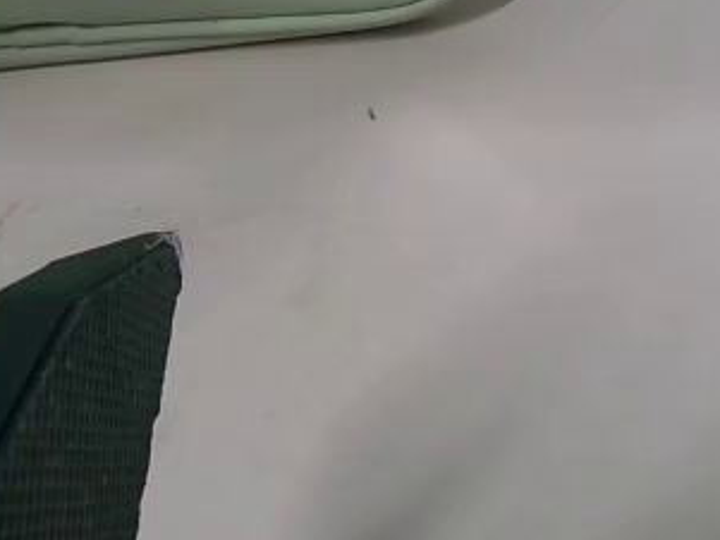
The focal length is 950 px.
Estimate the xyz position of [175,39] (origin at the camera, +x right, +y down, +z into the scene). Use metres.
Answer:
(-0.047, -0.059, 0.237)

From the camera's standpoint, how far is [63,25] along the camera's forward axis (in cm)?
24.6

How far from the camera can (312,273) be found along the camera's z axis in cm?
18.2

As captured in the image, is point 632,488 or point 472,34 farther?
point 472,34

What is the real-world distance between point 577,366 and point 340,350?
0.04 metres

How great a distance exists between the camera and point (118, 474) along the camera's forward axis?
0.09 meters

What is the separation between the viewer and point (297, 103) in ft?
0.70

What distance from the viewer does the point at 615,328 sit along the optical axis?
15.4cm

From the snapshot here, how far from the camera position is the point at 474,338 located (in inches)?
6.37

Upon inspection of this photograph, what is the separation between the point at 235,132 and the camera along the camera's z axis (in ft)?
0.70

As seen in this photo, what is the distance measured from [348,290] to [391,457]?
3.7 centimetres

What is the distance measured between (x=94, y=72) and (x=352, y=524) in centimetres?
14.7

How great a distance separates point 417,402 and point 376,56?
96 millimetres

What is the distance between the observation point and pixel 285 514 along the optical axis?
0.489 ft

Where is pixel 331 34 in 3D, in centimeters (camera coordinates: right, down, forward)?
(-0.7, -5.9, 23.0)

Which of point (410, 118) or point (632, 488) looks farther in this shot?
point (410, 118)

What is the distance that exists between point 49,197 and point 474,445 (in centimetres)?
11.9

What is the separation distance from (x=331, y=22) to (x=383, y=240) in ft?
0.23

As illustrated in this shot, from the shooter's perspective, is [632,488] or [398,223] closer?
[632,488]

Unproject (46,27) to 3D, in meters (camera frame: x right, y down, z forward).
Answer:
(-0.082, -0.064, 0.246)

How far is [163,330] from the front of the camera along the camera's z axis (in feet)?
0.33
